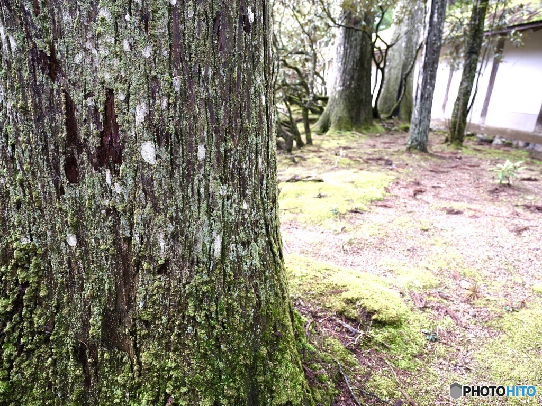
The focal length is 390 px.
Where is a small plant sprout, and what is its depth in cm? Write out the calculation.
Pixel: (508, 171)
Edges: (497, 175), (524, 161)
Apparent size = √((524 − 497)² + (175 − 161)²) = 30 px
Actual size ≈ 26.2 cm
Distance from the camera = focal length × actual size ÷ apparent size = 390 × 26.2 ÷ 30 = 340.6 cm
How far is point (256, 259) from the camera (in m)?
1.135
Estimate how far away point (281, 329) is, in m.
1.208
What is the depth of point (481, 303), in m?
1.764
